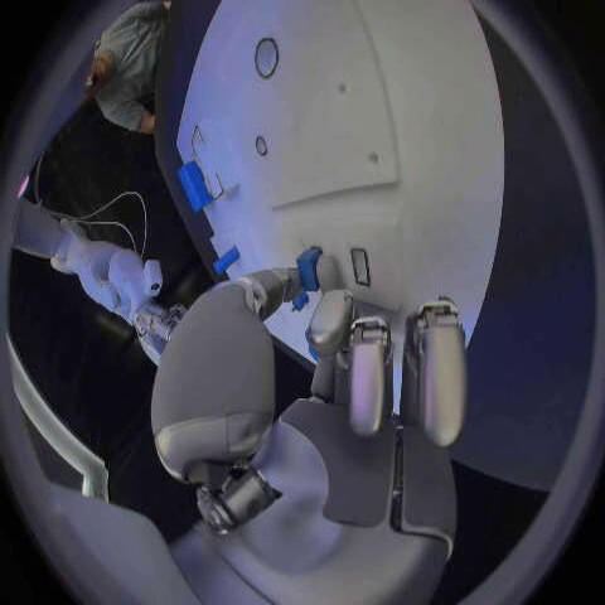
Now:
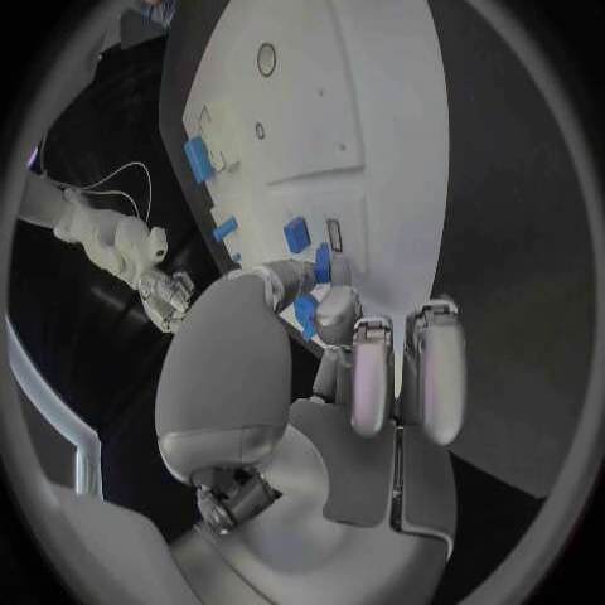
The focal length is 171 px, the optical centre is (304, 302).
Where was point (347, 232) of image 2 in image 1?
[376, 262]
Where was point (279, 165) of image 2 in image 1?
[287, 185]
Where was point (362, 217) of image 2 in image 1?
[397, 244]
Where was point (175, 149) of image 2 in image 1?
[172, 176]
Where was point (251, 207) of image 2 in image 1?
[255, 235]
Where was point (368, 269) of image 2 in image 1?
[401, 302]
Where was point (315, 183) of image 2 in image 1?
[334, 204]
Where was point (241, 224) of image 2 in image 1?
[243, 255]
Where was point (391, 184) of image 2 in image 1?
[433, 203]
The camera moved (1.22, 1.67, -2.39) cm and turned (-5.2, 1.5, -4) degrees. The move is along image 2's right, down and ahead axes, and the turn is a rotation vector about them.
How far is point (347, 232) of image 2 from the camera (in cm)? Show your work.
In image 1: (376, 262)
Lens distortion: too large to triangulate
Estimated depth ≈ 12.2 cm
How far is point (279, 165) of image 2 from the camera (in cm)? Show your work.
In image 1: (287, 185)
Lens distortion: too large to triangulate
Estimated depth ≈ 13.0 cm
